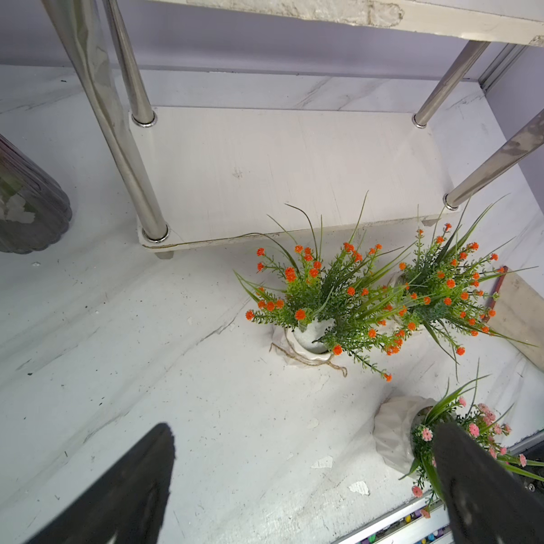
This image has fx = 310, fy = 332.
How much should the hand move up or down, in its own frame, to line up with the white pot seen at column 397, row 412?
Down 24.4 centimeters

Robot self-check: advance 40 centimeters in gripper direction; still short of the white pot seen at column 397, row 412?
No

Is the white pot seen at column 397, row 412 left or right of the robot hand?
Right

